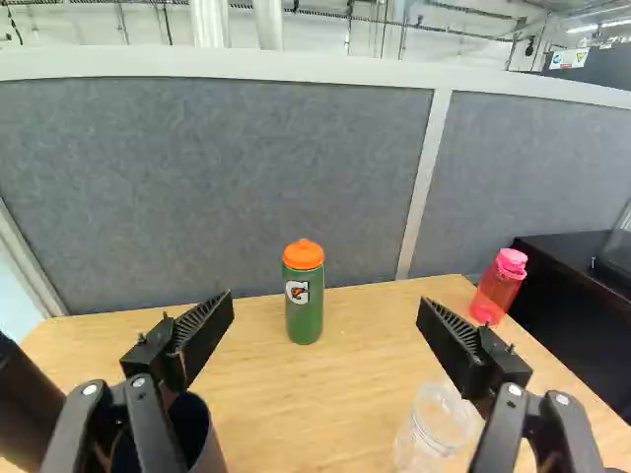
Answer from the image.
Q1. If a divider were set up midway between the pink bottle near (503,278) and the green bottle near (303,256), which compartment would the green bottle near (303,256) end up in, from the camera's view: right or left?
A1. left

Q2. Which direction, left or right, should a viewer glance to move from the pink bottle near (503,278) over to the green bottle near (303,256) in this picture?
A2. left

